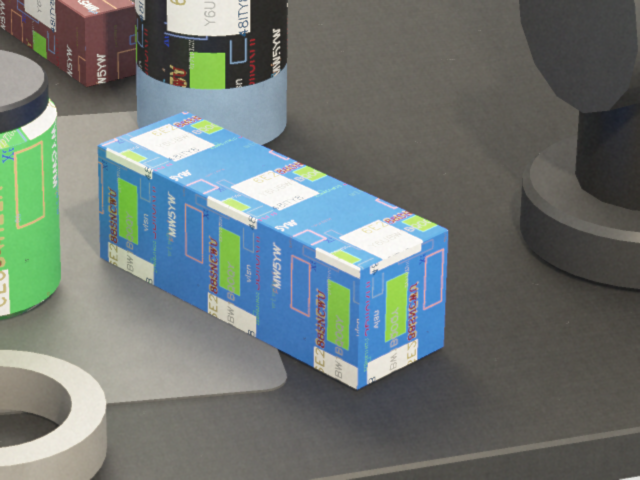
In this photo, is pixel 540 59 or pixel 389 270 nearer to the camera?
pixel 389 270

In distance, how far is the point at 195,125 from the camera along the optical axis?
150.8cm

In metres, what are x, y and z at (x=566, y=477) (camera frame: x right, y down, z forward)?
(0.119, 0.115, 1.370)

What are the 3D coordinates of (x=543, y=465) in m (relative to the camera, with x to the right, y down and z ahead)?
(0.107, 0.108, 1.363)

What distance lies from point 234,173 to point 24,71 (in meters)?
0.119

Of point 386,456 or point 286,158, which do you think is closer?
point 386,456

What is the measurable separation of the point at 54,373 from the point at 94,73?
39.3cm

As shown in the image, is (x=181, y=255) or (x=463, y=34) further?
(x=463, y=34)

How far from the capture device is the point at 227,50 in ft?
5.272

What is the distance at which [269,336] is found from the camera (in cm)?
143.3

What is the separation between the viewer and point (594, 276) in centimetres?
149.6

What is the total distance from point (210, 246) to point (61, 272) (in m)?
0.101

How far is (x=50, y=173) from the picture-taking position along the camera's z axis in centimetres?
143.9

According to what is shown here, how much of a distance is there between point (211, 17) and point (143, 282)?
183 mm

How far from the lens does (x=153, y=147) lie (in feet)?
4.867

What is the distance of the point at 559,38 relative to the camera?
1479 mm

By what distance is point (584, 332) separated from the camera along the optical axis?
1.456 meters

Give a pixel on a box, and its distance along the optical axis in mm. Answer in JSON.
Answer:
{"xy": [273, 247], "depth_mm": 1408}
